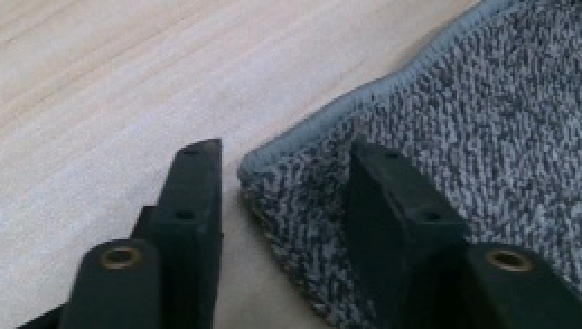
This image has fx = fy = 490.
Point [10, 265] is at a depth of 10.2 centimetres.
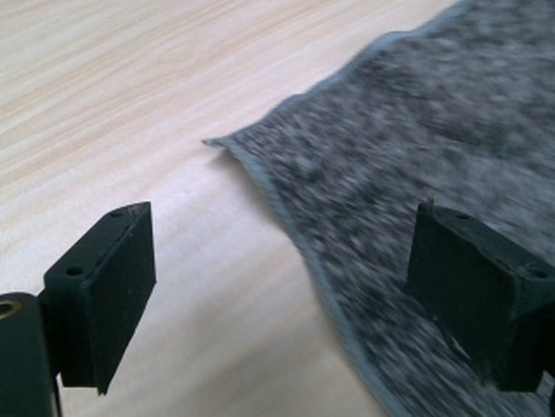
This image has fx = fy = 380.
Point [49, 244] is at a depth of 13.3 centimetres.
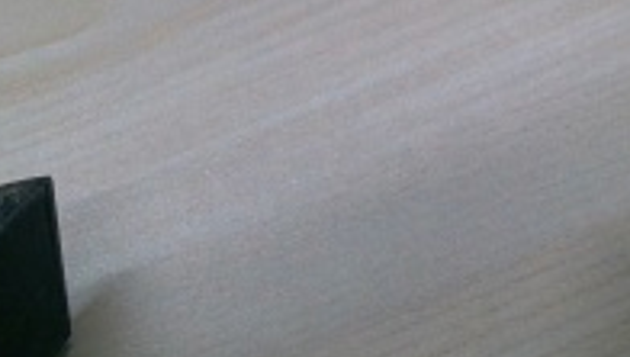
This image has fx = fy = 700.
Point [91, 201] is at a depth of 11.1 centimetres.
